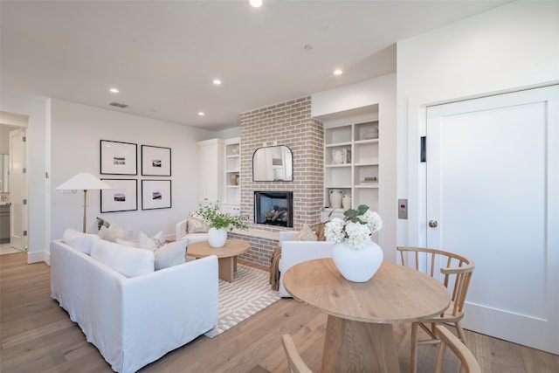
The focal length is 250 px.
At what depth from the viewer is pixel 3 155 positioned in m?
5.49

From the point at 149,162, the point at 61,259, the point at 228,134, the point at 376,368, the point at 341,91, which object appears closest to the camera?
the point at 376,368

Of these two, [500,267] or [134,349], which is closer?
[134,349]

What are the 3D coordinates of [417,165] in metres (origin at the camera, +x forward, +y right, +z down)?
(2.38, 1.30, -0.20)

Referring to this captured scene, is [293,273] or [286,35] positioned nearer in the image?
[293,273]

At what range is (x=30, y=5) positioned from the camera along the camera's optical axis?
6.34ft

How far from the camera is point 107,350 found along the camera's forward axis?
176cm

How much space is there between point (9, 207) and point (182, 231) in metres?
4.12

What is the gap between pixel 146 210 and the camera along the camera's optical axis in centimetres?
506

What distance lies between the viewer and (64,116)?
405cm

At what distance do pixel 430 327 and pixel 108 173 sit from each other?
5.13 metres

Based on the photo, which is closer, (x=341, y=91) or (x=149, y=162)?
(x=341, y=91)

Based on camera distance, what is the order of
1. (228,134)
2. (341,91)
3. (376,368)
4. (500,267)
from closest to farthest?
1. (376,368)
2. (500,267)
3. (341,91)
4. (228,134)

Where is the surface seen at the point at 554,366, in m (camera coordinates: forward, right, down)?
(1.75, 1.91, 1.25)

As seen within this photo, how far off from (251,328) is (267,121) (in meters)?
3.23

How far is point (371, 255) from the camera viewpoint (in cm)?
136

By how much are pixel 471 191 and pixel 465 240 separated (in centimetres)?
44

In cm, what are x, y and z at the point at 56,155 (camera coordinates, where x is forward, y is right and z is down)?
(396, -351, -50)

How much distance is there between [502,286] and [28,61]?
16.9 feet

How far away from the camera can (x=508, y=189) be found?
2031 millimetres

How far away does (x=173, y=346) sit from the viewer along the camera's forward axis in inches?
74.4

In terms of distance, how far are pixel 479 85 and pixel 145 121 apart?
5.28m

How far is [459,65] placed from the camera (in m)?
2.17
